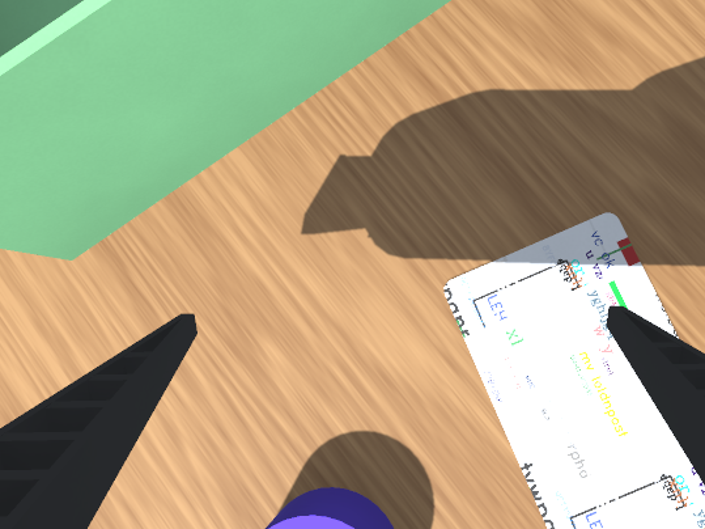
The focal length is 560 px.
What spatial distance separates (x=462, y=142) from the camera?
16.3 cm

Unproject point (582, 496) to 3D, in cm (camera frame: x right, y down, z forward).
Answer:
(6.2, 6.2, 14.6)

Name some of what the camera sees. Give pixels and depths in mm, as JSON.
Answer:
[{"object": "card", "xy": [580, 394], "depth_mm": 149}]

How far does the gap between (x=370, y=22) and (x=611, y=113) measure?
0.245 ft

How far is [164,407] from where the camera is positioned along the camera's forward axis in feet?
0.555

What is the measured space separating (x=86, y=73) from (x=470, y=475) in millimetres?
134

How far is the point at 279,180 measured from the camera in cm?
17.1

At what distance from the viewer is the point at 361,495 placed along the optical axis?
0.157m

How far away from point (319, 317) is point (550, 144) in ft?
0.277

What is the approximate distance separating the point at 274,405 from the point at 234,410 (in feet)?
0.038

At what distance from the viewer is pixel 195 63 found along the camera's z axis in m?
0.129

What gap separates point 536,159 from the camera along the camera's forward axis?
0.521ft

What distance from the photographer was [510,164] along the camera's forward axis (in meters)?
0.160

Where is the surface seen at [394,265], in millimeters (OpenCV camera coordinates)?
(12, 0, 162)

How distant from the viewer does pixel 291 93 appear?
0.164 metres
